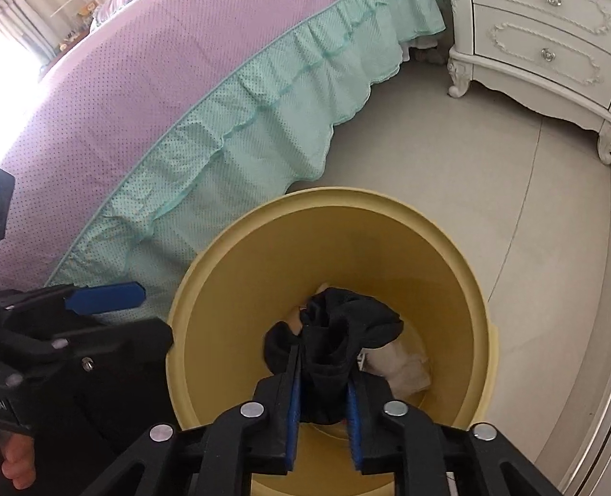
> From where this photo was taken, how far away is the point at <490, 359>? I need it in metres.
Roughly 0.169 metres from the viewpoint.
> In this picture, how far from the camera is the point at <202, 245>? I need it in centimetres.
Looks like 41.0 centimetres.
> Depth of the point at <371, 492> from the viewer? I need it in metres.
I'd estimate 0.159 metres.
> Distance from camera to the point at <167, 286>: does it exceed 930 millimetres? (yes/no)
no
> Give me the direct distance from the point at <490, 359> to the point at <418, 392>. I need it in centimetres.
About 22.7 centimetres, straight-line.
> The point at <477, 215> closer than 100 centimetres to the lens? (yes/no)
yes
